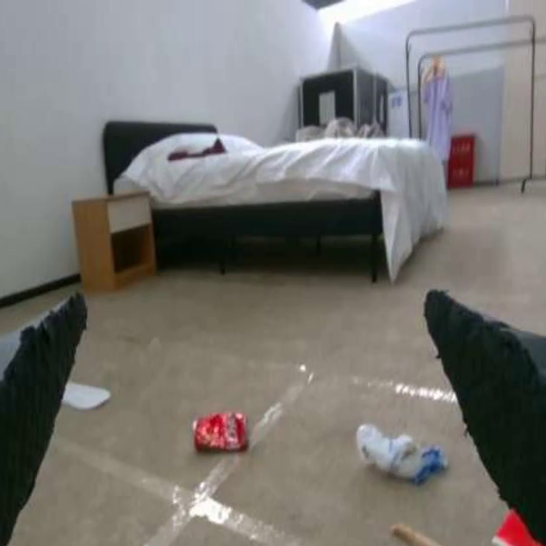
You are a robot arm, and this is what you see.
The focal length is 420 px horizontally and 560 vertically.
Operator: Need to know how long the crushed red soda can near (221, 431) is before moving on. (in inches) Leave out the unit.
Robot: 5.0
